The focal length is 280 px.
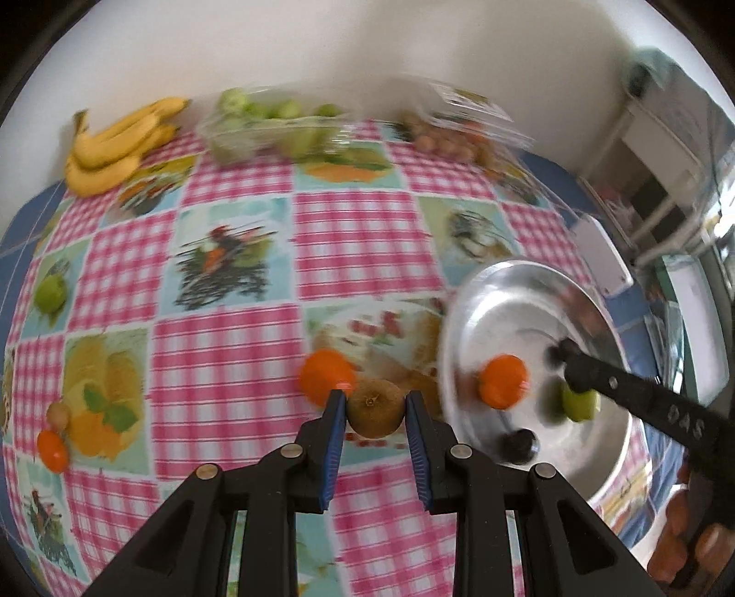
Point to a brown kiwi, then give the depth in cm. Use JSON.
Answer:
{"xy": [375, 410], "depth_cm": 11.1}

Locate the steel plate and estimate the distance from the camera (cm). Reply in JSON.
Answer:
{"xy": [468, 312], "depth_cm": 21.5}

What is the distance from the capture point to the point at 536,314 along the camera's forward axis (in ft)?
0.81

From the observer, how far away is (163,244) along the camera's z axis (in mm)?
205

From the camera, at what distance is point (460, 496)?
6.5cm

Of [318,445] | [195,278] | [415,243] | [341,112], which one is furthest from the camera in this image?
[341,112]

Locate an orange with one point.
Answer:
[51, 451]

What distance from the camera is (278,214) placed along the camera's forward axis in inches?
9.41

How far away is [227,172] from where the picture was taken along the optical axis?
253mm

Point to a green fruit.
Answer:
(51, 294)

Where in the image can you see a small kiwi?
(59, 413)

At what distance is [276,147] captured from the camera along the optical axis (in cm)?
25.3

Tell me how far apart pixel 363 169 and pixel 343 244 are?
11.9 cm

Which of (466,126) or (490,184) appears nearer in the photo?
(466,126)

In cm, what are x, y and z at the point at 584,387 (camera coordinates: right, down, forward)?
(13.6, 4.1, 14.0)

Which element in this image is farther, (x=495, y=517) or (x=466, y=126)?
(x=466, y=126)

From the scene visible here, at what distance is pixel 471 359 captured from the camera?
0.698 ft

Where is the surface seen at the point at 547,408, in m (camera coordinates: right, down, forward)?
(0.156, 0.076, 0.209)

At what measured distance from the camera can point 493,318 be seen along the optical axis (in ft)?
0.76

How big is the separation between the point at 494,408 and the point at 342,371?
0.11 metres

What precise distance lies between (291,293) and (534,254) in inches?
10.66

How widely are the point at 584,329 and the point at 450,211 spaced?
0.20 meters
